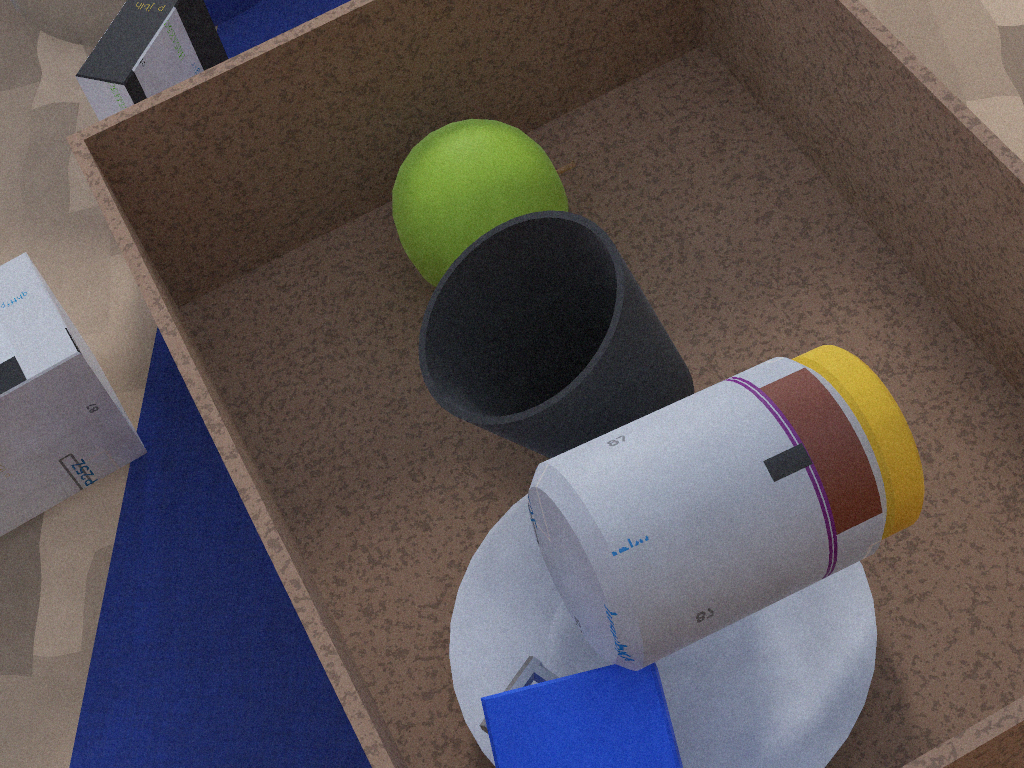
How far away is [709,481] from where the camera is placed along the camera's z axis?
1.668 ft

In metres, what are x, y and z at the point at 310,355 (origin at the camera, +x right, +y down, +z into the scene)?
(-0.091, -0.013, 0.729)

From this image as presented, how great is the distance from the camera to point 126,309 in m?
0.767

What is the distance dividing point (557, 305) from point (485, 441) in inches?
3.16

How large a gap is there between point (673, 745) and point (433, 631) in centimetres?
13.9

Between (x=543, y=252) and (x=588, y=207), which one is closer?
(x=543, y=252)

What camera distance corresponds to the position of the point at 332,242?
0.764 m

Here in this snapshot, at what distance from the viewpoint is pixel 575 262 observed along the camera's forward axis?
0.616 m

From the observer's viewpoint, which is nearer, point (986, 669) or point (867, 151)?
point (986, 669)

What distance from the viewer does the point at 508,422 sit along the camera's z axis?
0.564 m

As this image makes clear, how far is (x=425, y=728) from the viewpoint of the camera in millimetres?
619

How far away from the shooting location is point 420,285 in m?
0.741

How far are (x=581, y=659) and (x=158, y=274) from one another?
26.4 cm

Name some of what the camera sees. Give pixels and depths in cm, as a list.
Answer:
- jar (725, 502): 50.7 cm

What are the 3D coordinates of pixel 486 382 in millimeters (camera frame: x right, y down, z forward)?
(-10, -1, 624)

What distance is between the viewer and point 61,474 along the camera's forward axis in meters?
0.697

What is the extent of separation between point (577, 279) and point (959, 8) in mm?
290

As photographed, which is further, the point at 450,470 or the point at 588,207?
the point at 588,207
